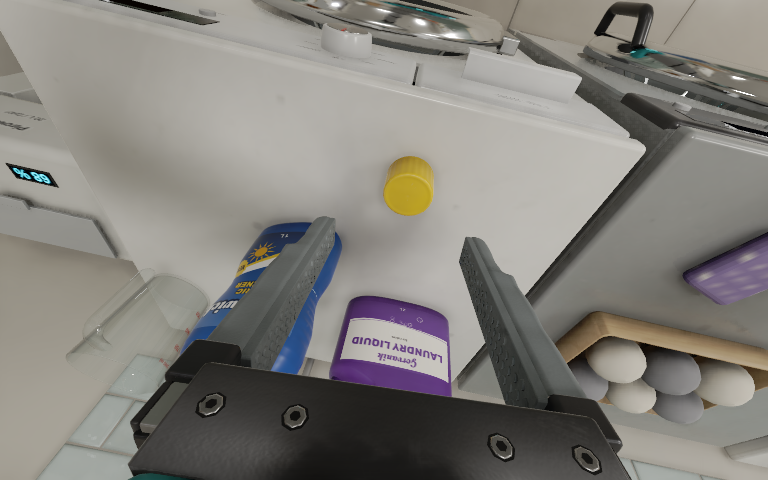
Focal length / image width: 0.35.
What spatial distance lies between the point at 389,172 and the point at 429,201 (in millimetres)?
50

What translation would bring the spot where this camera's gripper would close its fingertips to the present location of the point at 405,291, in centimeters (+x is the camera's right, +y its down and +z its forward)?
(2.4, 7.6, 26.5)

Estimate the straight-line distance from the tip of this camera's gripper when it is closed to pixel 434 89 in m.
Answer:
0.181

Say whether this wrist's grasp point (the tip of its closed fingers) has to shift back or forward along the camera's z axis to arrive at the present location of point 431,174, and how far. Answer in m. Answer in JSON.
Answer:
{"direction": "forward", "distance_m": 0.123}

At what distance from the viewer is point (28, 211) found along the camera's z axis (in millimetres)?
578

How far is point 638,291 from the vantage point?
372 mm

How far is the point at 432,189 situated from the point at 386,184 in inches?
1.72

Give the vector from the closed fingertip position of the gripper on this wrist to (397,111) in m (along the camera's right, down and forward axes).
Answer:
(0.004, -0.117, 0.099)

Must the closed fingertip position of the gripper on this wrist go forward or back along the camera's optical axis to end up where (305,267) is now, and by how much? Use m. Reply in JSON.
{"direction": "back", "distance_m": 0.052}

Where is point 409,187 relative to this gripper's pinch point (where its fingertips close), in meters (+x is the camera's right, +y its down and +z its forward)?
(0.016, -0.050, 0.108)

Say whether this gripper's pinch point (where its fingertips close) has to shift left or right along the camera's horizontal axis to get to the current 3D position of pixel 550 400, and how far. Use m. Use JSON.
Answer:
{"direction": "right", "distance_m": 0.033}

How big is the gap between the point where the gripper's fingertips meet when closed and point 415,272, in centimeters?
24.2

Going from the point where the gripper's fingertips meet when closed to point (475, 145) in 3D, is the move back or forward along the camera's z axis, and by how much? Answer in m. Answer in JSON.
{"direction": "forward", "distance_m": 0.110}

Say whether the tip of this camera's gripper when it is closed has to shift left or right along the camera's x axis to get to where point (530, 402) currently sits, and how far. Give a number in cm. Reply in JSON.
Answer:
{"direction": "right", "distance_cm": 3.0}

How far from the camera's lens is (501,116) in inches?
10.19

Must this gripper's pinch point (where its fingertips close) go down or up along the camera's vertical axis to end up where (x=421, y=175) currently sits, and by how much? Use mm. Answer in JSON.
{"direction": "up", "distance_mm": 60}

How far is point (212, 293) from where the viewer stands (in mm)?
504

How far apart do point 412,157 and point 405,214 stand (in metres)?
0.057

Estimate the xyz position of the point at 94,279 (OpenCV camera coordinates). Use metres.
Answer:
(-0.685, 0.093, 0.693)

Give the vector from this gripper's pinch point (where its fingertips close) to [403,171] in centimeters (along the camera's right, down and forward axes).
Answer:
(1.0, -6.4, 10.4)
